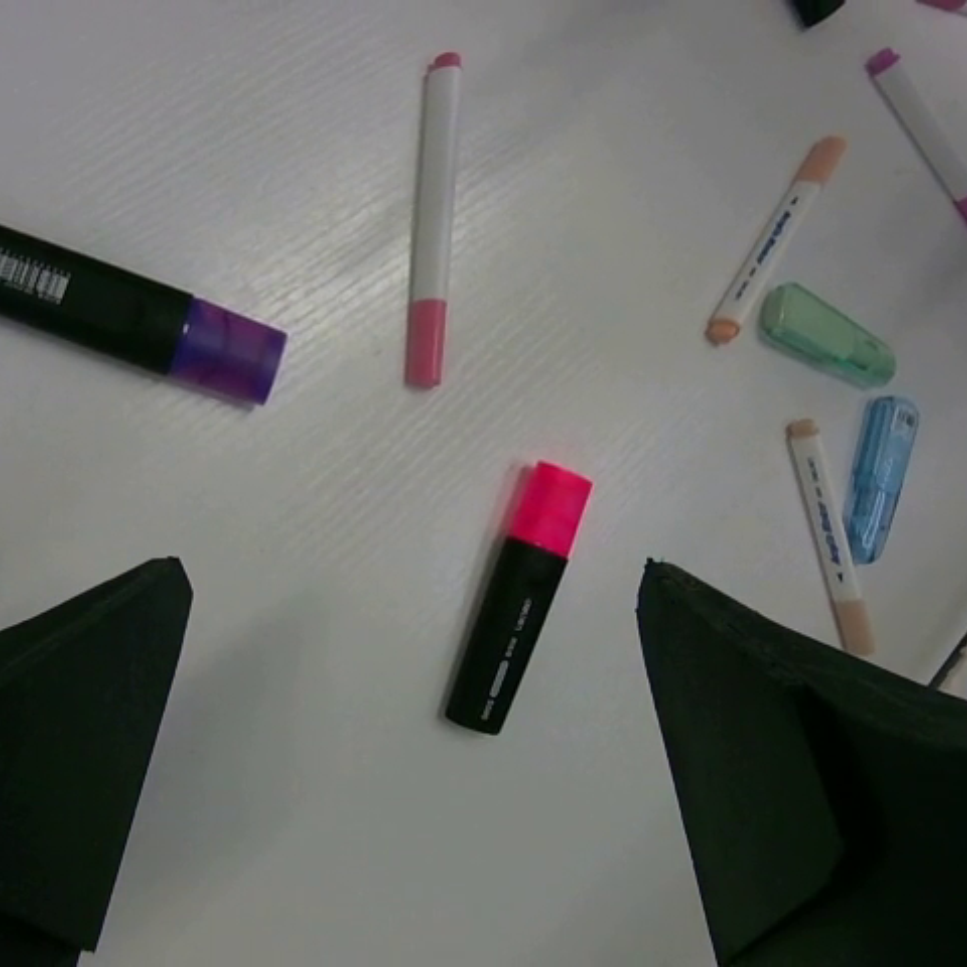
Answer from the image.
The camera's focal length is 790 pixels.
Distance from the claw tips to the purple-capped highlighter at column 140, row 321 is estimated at 14 centimeters.
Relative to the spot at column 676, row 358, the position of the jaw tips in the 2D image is lower.
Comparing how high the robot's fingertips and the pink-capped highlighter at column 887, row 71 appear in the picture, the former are lower.
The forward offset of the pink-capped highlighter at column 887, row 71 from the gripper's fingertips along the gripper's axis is 33 centimeters.
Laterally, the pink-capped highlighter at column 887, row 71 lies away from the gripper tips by 23 centimeters to the right.
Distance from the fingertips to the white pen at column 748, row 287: 27 centimeters.
